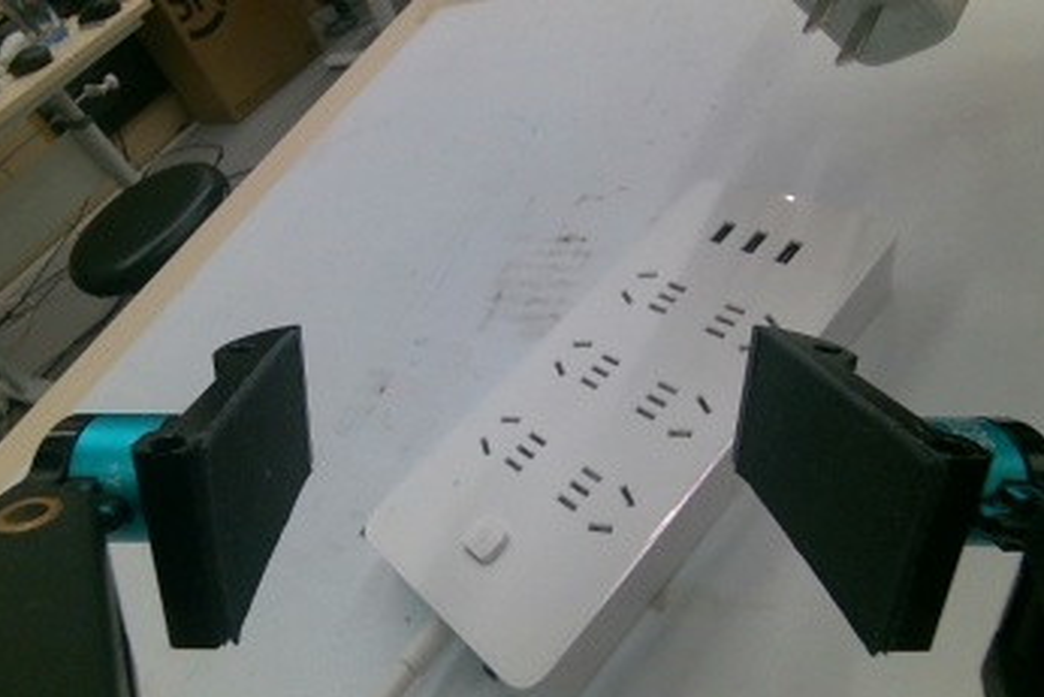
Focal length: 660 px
Planning a pinch grasp on the power strip at x=538, y=529: how wide is it? (Unit: millimetres) Leave out the unit. 90
How far is the power strip at x=538, y=529 from where the picture was taken? (Unit: millimetres) Leave out the unit. 211
